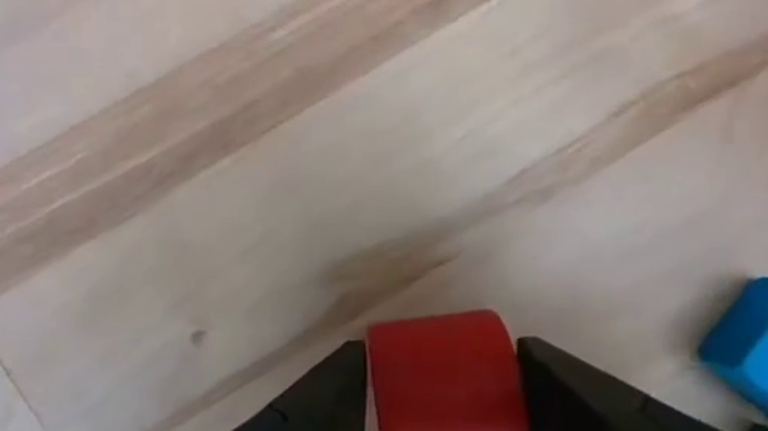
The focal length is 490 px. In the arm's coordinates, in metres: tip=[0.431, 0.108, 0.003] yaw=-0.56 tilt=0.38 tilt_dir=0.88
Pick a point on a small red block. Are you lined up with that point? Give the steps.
Small red block: at (446, 398)
Where the gripper would land: (436, 359)
Offset right in the image ~ -0.001 m
Offset up in the image ~ -0.004 m
Image right, in the arm's axes = (cos(yaw), sin(yaw)) = (cos(-0.56), sin(-0.56)) = (0.847, -0.531)
Image up, in the arm's axes = (-sin(yaw), cos(yaw)) = (0.531, 0.847)
Move = offset right * image right + offset up * image up = -0.001 * (0.847, -0.531) + (-0.004) * (0.531, 0.847) = (-0.003, -0.003) m
Target = tip + move = (0.431, 0.108) + (-0.003, -0.003) = (0.428, 0.105) m
Distance to move = sqrt((-0.003)**2 + (-0.003)**2) = 0.004 m
Lined up (within 0.02 m)? 0.004 < 0.02, so yes
